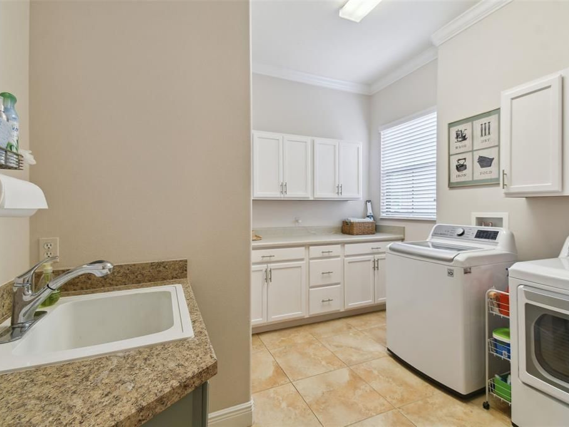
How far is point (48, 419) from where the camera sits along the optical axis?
515 millimetres

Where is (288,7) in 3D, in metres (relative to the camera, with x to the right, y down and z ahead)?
(0.04, -1.77, 2.40)

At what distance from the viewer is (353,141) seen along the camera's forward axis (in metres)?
3.87

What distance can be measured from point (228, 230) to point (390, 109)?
3041mm

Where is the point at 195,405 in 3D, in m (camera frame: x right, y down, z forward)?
(-0.22, 0.48, 0.71)

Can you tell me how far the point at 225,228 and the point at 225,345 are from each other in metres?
0.65

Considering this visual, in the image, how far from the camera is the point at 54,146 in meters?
1.29

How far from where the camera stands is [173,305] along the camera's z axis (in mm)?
1092

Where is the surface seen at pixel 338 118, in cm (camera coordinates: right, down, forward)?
(74, -129, 380)

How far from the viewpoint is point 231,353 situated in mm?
1587

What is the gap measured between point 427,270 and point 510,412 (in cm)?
92

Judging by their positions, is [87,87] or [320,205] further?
[320,205]

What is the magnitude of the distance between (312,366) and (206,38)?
2351mm

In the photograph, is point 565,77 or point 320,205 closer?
point 565,77

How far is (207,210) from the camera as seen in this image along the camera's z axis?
1520 mm

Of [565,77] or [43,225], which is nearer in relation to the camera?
[43,225]

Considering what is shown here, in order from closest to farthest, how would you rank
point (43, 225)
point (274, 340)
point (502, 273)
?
point (43, 225) → point (502, 273) → point (274, 340)

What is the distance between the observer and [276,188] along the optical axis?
3.20 metres

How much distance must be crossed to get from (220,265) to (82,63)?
1.16 metres

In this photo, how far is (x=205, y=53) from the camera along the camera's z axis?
150 centimetres

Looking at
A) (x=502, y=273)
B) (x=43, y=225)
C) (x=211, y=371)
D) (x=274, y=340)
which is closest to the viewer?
(x=211, y=371)

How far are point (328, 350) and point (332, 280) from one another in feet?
2.56

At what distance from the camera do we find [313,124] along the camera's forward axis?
367cm
